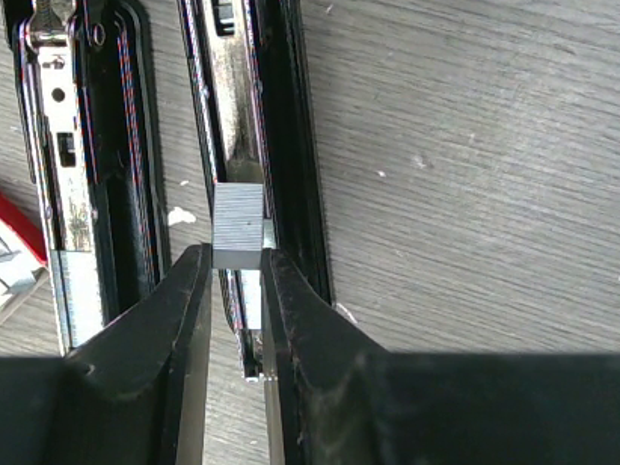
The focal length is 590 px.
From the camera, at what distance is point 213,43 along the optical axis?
0.143m

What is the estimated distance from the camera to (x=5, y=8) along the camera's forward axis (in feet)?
0.467

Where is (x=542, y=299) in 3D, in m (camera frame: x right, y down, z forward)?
(0.073, 0.021, 0.197)

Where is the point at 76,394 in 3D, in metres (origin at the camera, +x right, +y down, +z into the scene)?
(-0.016, 0.011, 0.040)

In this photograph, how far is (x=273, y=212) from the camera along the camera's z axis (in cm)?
15.6

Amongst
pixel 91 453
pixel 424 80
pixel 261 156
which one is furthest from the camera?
pixel 424 80

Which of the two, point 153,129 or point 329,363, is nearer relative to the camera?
point 329,363

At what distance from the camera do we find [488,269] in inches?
7.64

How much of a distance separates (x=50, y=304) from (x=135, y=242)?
0.059m

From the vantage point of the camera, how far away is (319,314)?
0.101m

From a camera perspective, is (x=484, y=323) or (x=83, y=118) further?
(x=484, y=323)

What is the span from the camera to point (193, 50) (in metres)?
0.143

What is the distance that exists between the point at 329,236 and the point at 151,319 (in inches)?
4.11

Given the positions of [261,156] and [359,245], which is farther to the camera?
[359,245]

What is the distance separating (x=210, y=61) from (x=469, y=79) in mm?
74

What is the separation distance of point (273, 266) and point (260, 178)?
0.104 ft

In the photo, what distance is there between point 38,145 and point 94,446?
0.443ft

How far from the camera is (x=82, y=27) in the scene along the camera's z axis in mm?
145

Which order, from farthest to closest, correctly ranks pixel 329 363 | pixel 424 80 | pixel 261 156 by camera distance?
pixel 424 80 → pixel 261 156 → pixel 329 363

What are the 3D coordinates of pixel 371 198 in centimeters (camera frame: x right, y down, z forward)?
(1.9, -1.1, 18.7)

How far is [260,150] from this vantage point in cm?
14.9

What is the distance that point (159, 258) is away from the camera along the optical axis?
0.632 ft

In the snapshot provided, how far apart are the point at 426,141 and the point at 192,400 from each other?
11.5 cm
